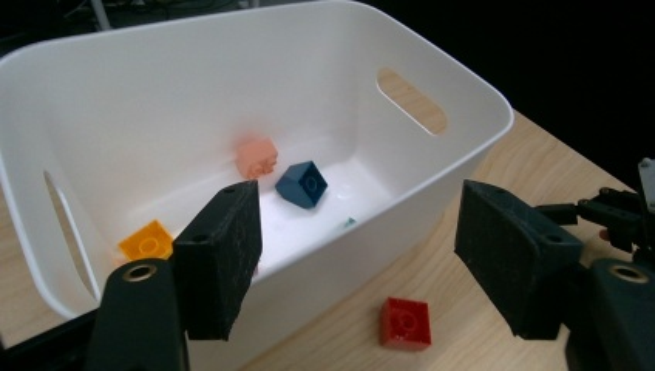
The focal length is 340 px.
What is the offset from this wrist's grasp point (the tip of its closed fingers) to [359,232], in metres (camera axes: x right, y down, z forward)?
(0.004, 0.013, 0.034)

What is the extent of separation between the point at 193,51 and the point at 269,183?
5.32 inches

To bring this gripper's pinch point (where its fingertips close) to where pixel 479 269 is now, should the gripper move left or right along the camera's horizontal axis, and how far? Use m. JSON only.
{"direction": "right", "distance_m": 0.031}

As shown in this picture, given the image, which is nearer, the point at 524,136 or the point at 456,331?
the point at 456,331

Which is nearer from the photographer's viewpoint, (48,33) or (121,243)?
(121,243)

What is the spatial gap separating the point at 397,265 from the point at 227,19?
0.238 metres

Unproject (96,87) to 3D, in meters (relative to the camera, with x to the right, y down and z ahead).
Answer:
(-0.144, -0.062, 0.207)

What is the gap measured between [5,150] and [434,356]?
0.283m

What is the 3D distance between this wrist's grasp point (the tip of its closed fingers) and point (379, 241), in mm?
82

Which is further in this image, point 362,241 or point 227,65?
point 227,65

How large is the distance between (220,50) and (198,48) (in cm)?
1.6

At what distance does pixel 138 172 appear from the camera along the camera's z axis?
0.873 ft

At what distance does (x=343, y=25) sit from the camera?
288mm

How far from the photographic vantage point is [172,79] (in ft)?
0.775

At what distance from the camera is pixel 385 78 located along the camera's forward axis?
19.18 inches

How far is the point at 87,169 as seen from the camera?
22.8 centimetres

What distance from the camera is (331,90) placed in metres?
0.331

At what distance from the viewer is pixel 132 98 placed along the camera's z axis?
0.743 ft

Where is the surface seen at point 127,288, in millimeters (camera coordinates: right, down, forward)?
(-38, 19, 62)

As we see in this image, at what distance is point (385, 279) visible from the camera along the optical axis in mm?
288

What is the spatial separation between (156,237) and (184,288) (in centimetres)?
20.5

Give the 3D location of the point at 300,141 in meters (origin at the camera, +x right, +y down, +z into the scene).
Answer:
(-0.029, -0.048, 0.357)

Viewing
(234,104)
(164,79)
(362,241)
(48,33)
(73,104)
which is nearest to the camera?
(362,241)

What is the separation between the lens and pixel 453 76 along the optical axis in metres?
0.243

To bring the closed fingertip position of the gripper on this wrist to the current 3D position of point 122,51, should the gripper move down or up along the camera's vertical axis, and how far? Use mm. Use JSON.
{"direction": "up", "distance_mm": 90}

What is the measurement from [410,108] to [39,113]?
38.2 centimetres

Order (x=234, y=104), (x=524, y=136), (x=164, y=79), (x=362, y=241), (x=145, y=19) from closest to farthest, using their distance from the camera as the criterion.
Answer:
(x=362, y=241)
(x=164, y=79)
(x=234, y=104)
(x=524, y=136)
(x=145, y=19)
